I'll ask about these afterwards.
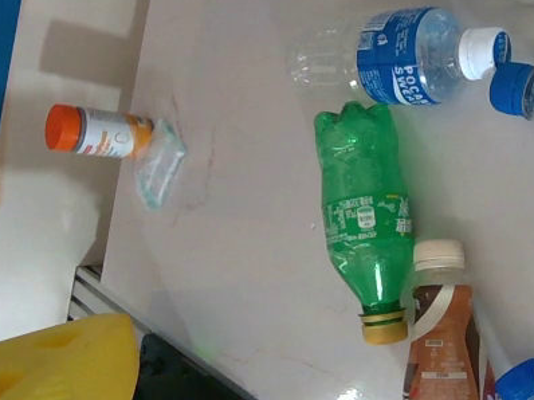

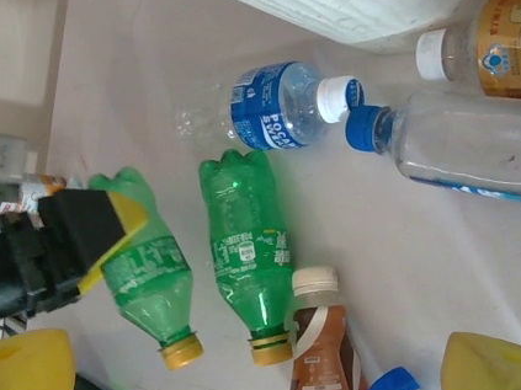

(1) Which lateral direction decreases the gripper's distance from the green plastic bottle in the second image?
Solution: left
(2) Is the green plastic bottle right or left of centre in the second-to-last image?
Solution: right
